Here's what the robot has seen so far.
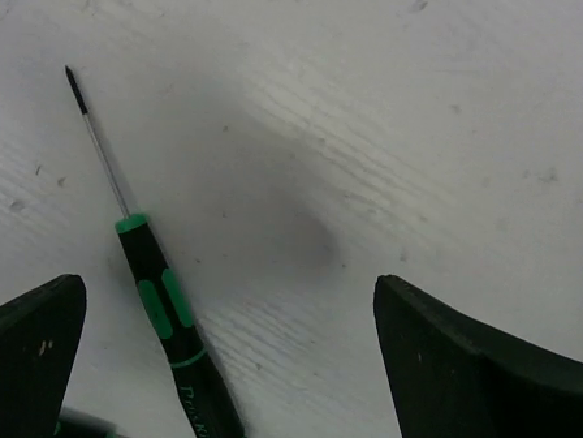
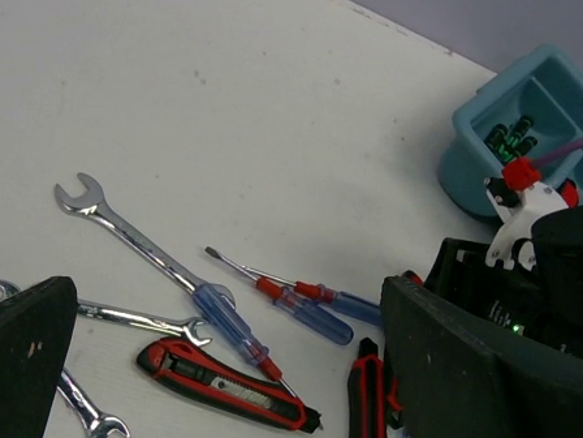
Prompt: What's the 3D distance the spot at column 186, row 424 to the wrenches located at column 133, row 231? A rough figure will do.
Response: approx. 16 cm

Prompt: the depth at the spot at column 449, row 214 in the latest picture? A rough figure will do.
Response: approx. 62 cm

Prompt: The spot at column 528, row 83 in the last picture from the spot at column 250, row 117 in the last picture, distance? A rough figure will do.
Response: approx. 44 cm

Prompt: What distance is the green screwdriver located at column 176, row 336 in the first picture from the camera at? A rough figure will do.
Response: approx. 16 cm

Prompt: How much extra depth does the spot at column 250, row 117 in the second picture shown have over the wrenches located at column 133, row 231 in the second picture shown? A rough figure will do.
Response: approx. 12 cm

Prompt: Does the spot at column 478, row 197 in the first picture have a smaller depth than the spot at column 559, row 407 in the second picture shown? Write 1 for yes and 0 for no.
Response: 0

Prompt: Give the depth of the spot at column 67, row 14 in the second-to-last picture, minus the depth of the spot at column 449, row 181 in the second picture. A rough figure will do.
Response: -47 cm

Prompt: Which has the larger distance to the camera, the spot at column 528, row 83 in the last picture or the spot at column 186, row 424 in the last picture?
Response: the spot at column 528, row 83 in the last picture

